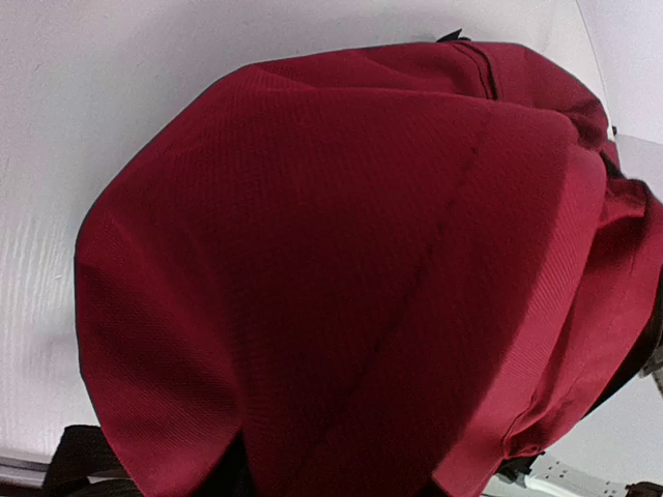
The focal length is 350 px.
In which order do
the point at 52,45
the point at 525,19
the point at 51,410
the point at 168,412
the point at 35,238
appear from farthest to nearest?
the point at 525,19 > the point at 51,410 > the point at 35,238 > the point at 52,45 > the point at 168,412

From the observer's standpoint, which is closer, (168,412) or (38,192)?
(168,412)

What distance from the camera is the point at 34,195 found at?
0.126 m

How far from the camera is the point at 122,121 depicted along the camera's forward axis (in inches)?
5.55

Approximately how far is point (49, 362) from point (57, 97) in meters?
0.140

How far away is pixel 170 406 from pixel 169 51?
5.98 inches

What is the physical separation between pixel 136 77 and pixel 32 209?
0.080 m

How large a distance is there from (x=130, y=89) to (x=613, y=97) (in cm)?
89.8

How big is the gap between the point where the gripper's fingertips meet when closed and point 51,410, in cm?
18.4

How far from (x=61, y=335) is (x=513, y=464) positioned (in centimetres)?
69.8

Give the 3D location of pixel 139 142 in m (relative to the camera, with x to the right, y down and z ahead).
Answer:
(-0.088, -0.048, 0.149)

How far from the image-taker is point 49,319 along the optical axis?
0.144 m

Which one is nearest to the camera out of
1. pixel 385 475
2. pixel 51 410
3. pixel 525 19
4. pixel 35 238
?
pixel 385 475

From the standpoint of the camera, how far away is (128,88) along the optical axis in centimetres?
13.8

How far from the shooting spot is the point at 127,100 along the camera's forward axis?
0.139 m

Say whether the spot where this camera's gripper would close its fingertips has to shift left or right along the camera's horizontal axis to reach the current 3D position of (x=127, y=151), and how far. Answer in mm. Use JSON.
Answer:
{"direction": "left", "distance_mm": 93}

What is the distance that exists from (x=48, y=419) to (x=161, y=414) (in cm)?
15.4

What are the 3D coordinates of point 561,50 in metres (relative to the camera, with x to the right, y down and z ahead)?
(0.330, -0.265, 0.359)

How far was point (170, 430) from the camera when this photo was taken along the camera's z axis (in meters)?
0.085

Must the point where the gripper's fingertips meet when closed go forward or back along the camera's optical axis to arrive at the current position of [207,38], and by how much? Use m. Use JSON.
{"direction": "forward", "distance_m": 0.056}

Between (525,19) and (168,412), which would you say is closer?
(168,412)

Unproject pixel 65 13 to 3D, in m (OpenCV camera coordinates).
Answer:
(-0.116, -0.103, 0.107)

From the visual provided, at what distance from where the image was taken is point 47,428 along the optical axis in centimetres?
15.4

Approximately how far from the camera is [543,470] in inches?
17.53

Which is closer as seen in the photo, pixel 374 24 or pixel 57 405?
pixel 57 405

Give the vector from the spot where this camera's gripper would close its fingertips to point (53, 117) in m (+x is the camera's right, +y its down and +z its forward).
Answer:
(-0.123, -0.108, 0.027)

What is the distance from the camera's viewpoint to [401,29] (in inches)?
8.29
